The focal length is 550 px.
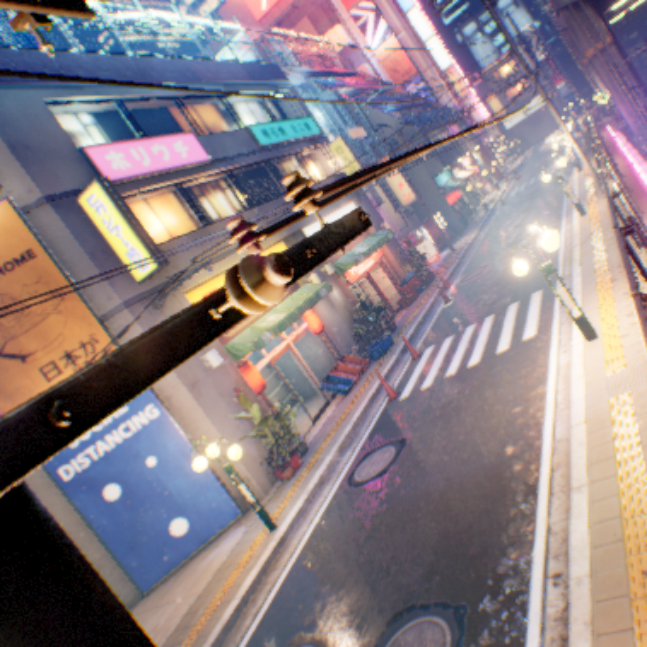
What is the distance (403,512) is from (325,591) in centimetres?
170

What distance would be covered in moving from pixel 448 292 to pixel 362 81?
3194 cm

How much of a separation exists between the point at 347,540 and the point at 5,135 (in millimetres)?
11636

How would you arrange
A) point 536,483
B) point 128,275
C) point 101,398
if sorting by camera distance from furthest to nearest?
point 128,275
point 536,483
point 101,398

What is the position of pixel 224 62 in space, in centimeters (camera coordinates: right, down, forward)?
(-400, -1074, 2203)

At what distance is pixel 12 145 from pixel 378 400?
1105 centimetres

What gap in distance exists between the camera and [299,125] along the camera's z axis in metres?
24.5

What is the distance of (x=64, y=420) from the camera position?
2.95ft

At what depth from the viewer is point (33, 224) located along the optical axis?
13013 millimetres

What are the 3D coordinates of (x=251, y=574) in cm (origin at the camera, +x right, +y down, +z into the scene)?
(-126, 456, 1063)

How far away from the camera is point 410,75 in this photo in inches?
2091

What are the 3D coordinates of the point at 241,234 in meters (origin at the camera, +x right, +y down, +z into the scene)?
(-0.29, -0.33, 2.00)

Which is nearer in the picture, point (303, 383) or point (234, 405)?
point (234, 405)

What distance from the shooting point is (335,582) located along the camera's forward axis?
29.2 feet

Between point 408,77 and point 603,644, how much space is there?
185 ft

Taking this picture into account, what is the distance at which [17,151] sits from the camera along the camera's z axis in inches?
515

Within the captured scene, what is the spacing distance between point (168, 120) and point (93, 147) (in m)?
4.87

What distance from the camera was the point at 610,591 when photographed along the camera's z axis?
5102 millimetres

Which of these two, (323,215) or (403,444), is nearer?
(403,444)

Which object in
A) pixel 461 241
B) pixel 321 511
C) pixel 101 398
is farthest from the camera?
pixel 461 241

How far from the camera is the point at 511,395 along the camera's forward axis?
34.3ft

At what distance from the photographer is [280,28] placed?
189ft
